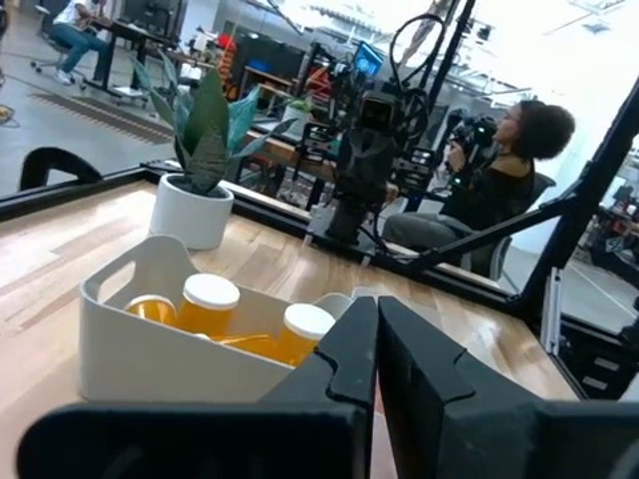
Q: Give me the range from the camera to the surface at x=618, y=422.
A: 3.3 cm
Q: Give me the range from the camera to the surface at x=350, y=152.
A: 69.0 cm
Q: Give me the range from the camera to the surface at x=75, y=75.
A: 506.1 cm
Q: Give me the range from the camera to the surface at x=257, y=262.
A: 62.7 cm
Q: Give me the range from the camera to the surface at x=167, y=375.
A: 29.9 cm
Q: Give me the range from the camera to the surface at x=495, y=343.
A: 63.8 cm
